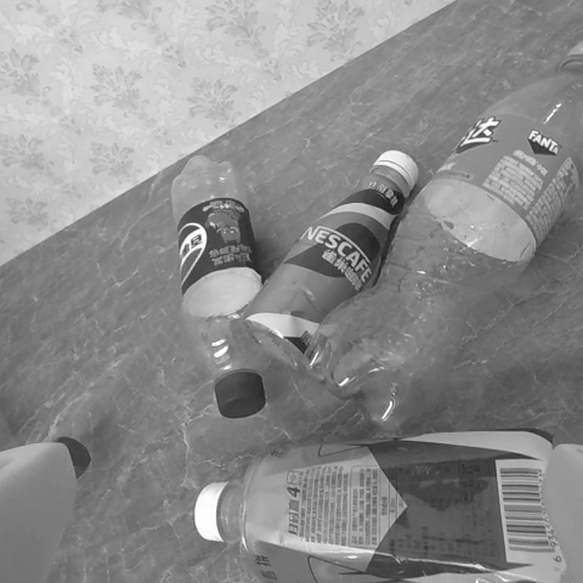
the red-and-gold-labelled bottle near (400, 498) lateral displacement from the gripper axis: Right by 3.7 centimetres.
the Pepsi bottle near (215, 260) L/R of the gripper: Left.
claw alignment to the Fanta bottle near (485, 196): Right by 8.8 centimetres / up by 1.0 centimetres.
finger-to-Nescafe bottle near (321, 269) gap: 19.2 centimetres.
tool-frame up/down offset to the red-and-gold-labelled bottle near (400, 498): Down by 8.6 centimetres.
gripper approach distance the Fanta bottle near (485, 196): 16.4 centimetres.
